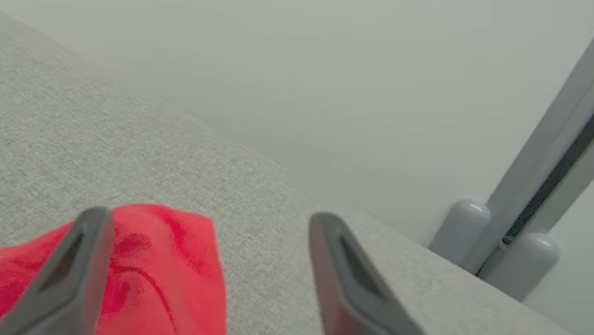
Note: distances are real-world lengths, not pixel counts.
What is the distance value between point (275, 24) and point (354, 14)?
9.7cm

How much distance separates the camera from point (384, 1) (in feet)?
1.69

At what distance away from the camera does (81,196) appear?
25.8cm

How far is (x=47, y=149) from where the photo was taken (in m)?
0.28

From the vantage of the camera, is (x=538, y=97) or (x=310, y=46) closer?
(x=538, y=97)

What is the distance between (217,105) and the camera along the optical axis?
68.5 centimetres

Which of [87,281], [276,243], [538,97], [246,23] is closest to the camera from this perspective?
[87,281]

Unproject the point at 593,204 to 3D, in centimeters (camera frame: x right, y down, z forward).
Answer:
(26.4, 3.4, 50.3)

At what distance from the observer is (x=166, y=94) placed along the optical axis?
727 mm

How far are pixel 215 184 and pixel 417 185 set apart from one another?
328 millimetres

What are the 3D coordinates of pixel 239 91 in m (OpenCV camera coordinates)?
(-0.077, -0.099, 0.656)

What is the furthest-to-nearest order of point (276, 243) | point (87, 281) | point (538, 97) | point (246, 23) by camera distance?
point (246, 23), point (538, 97), point (276, 243), point (87, 281)

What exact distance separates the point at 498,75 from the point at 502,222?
0.15 m

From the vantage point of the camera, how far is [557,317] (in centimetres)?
56.5

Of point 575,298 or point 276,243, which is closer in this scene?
point 276,243

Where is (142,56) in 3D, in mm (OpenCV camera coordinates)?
(-226, -162, 722)

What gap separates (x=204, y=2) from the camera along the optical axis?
0.62 metres

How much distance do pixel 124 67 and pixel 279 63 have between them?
0.28 metres

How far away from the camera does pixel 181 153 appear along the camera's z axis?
1.046 feet

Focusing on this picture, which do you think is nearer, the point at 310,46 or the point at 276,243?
the point at 276,243

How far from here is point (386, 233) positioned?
0.32 m

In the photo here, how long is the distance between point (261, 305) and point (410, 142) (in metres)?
0.37

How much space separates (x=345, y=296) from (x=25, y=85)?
33.1cm
